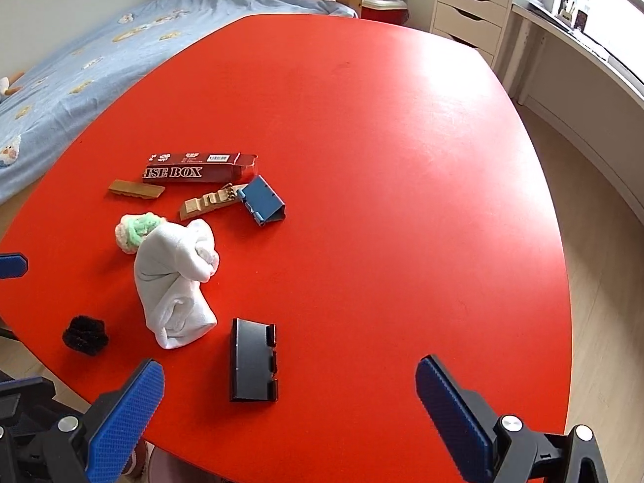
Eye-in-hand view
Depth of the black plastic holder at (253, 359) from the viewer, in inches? 5.6 inches
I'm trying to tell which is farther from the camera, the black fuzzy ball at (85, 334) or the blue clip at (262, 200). The blue clip
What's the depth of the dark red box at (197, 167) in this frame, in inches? 8.2 inches
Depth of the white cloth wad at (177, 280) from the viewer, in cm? 15.2 centimetres
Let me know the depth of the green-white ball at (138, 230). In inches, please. 7.1 inches
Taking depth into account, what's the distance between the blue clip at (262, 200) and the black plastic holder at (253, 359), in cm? 9.8 centimetres
